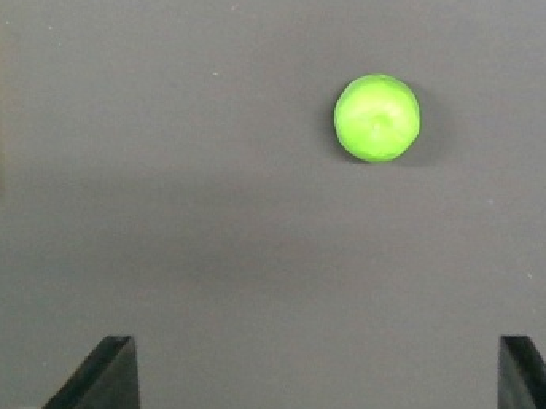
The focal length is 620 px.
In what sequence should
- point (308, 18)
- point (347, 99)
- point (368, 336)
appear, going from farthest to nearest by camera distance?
1. point (368, 336)
2. point (308, 18)
3. point (347, 99)

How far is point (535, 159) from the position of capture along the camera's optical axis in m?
0.569

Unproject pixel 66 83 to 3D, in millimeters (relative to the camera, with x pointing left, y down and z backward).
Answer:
(202, -120, -622)

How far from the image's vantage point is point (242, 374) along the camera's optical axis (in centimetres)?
68.6

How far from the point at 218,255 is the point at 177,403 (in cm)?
18.0

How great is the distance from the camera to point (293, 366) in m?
0.674

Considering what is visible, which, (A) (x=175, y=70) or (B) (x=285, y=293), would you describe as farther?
(B) (x=285, y=293)

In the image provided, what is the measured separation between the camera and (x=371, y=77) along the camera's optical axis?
21.17 inches

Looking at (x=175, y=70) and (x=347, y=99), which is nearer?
(x=347, y=99)

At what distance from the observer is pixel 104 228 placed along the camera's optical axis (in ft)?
2.169

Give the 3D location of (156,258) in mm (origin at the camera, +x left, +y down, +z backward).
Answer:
(118, 54, -662)

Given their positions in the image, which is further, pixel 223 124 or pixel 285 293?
pixel 285 293

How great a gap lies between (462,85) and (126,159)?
0.339 meters

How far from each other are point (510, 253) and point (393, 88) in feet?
0.708

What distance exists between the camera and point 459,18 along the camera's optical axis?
0.543m

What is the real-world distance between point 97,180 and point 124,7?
176mm

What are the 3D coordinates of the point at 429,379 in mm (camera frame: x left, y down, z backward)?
(-165, 184, -654)

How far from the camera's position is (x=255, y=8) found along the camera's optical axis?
571mm

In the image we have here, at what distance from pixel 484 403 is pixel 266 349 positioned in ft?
0.779

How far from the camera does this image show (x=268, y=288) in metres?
0.652

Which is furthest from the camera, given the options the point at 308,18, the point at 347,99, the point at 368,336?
the point at 368,336

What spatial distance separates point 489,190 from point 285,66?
0.232 meters

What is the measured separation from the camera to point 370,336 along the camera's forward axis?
0.650 meters
